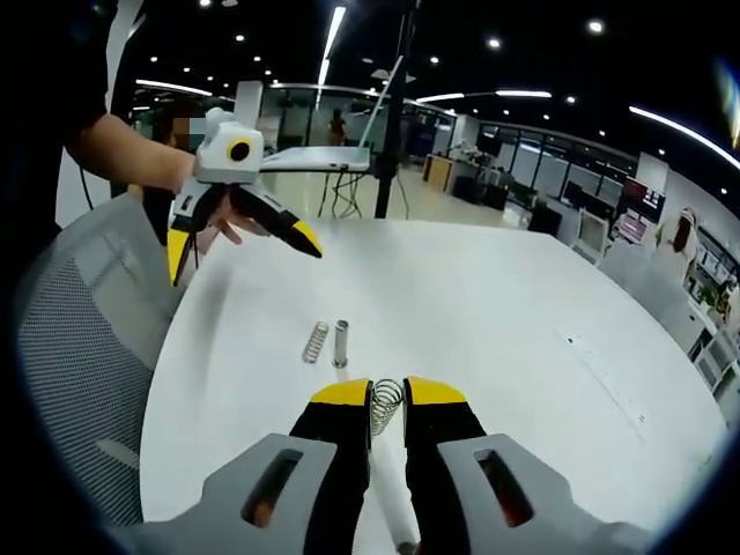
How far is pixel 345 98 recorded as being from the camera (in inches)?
179.17

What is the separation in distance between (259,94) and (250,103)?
0.991 feet

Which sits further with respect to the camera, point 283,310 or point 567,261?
point 567,261

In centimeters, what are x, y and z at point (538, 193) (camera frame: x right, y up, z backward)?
(331.9, 168.3, -416.8)

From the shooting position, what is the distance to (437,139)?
5.332 meters

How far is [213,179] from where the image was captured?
0.188 m

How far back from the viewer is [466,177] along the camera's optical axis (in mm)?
4701

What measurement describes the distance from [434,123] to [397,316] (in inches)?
247.80

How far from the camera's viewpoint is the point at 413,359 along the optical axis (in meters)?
0.263

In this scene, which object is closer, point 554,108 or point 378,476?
point 378,476

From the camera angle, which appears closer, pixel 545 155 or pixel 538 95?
pixel 538 95

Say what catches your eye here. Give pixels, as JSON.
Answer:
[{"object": "mesh office chair", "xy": [81, 348]}, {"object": "spring", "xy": [387, 407]}]

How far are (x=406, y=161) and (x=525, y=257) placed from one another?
18.326 feet

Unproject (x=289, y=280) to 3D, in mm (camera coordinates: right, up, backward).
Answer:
(-135, -10, -351)

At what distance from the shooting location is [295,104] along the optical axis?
14.435ft

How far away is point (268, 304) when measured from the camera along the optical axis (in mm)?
298

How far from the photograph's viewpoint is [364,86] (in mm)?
4428

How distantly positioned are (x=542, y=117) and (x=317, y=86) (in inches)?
204.10
